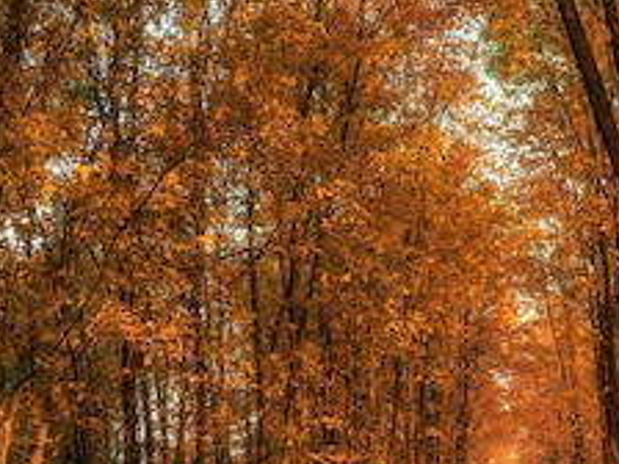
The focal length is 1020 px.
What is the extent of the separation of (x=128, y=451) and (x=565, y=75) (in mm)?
11477

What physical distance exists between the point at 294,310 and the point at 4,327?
937 cm

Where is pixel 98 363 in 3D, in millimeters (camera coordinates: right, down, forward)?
(-3771, 2446, 19464)

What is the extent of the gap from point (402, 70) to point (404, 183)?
11.1ft

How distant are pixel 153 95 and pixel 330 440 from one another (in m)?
13.1

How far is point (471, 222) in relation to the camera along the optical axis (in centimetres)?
2479

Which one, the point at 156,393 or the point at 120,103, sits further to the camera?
the point at 156,393

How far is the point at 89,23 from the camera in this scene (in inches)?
506

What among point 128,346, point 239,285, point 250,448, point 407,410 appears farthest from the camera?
point 407,410

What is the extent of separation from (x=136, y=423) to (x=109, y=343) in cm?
149

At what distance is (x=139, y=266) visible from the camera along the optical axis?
1185 cm

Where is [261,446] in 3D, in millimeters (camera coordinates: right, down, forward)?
(-925, 4199, 20085)

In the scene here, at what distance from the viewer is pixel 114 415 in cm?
1786

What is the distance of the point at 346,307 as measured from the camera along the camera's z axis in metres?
20.9

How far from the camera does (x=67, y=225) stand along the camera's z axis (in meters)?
11.7

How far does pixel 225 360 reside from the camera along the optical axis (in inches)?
647

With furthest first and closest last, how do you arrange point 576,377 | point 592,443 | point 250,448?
point 592,443 > point 576,377 > point 250,448

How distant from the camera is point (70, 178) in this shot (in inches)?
450

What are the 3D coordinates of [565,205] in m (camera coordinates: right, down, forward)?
(6.61, -0.71, 25.97)

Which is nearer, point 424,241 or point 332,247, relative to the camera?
point 332,247

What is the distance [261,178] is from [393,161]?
7.81m

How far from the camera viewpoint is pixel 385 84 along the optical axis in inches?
931

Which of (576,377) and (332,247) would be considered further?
(576,377)
